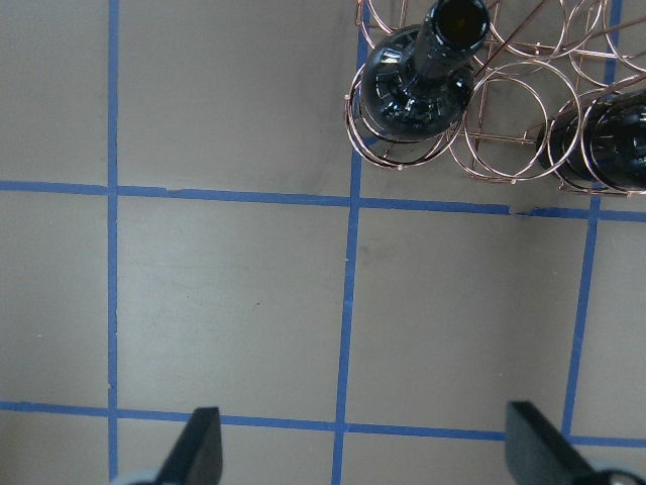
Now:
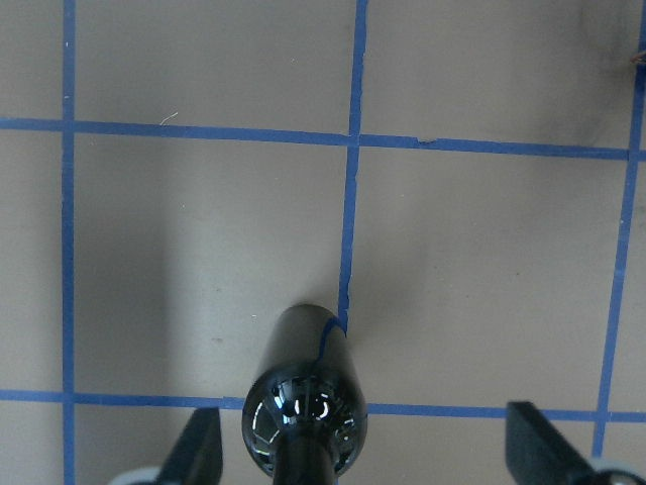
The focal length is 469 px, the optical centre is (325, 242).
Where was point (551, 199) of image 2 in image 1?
[284, 240]
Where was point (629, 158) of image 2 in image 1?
[350, 204]
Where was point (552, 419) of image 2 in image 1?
[296, 428]
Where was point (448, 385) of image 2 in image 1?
[204, 396]
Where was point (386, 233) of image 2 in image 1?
[144, 268]
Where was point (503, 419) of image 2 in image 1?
[253, 427]
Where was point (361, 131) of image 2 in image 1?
[118, 183]
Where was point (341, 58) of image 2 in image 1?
[98, 121]
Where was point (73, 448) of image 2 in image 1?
out of view
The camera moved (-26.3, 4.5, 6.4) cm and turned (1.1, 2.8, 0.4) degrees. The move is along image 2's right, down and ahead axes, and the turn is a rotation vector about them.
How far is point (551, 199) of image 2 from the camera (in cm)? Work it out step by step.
In image 1: (284, 240)
Lens distortion: small
Corrected for the turn = (284, 240) rotated by (-1.1, -2.8, -0.4) degrees = (261, 249)
Disparity in x = 261 − 551 = -290 px
Pixels from centre = 261 − 325 = -64 px
Depth = (focal length × move right − pixels from centre × move ahead) / disparity = (469 × (-26.3) − (-64) × 6.4) / (-290) = (-12334.7 − (-409.6)) / (-290) = -11925.1 / (-290) = 41.1 cm
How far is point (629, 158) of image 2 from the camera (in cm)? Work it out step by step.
In image 1: (350, 204)
Lens distortion: small
Corrected for the turn = (350, 204) rotated by (-1.1, -2.8, -0.4) degrees = (327, 213)
Disparity in x = 327 − 629 = -302 px
Pixels from centre = 327 − 325 = 2 px
Depth = (focal length × move right − pixels from centre × move ahead) / disparity = (469 × (-26.3) − 2 × 6.4) / (-302) = (-12334.7 − 12.8) / (-302) = -12347.5 / (-302) = 40.9 cm
